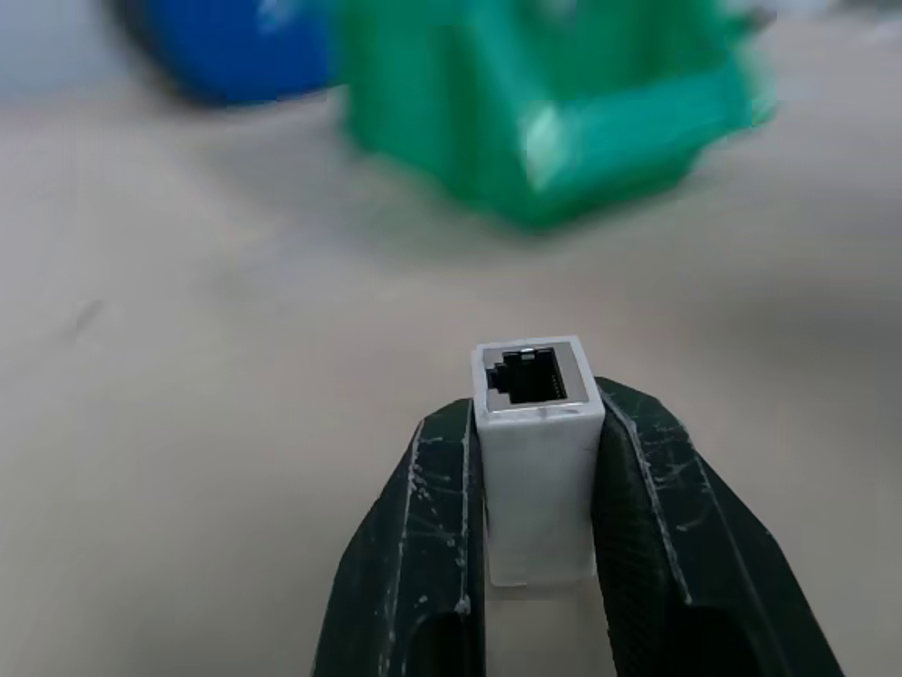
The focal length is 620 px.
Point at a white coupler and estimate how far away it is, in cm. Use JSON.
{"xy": [535, 454], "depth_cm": 8.5}
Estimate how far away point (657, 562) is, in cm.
6.1
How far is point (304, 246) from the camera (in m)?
0.224
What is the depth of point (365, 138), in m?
0.284
